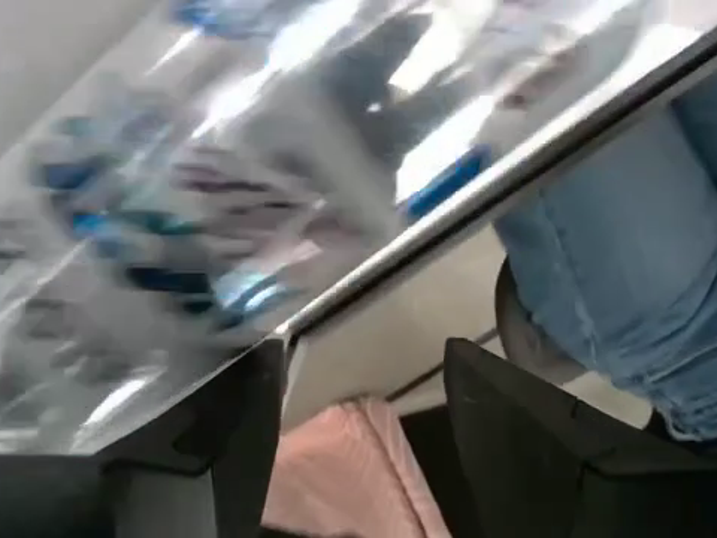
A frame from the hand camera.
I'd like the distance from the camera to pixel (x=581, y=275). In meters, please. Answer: 0.491 meters
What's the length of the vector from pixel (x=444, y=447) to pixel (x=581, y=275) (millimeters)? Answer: 1448 millimeters
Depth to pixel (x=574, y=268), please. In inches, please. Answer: 19.3 inches
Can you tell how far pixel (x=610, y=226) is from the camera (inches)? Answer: 17.9 inches
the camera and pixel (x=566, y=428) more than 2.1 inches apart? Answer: yep
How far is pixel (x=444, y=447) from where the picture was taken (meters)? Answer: 1.784 meters
